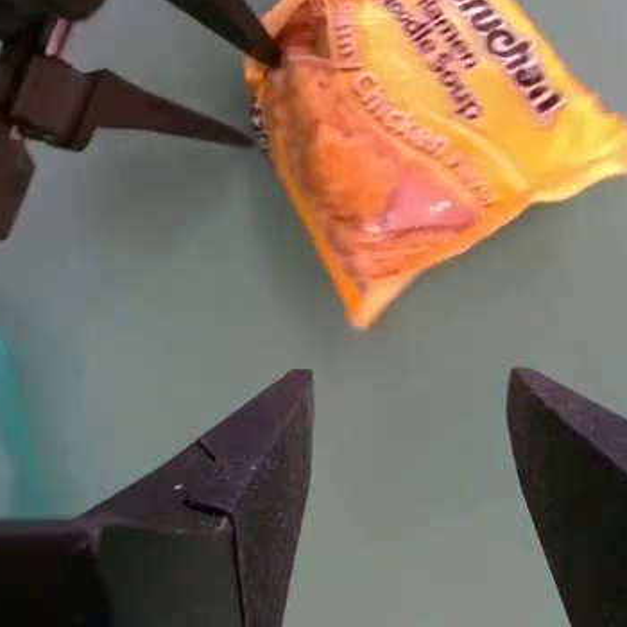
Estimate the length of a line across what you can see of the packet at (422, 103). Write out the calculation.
True size ≈ 11.5 cm
Opposite edges: (283, 184), (542, 34)
Size in pixels = sqrt((542 - 283)^2 + (184 - 34)^2) = 299 px
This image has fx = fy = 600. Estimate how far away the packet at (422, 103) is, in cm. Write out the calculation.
Depth = focal length * true size / size in pixels = 600 * 11.5 / 299 = 23.1 cm
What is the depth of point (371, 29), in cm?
22.8
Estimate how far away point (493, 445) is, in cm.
23.7
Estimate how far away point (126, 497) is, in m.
0.06
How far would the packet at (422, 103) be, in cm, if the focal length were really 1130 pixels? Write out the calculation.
Depth = focal length * true size / size in pixels = 1130 * 11.5 / 299 = 43.5 cm
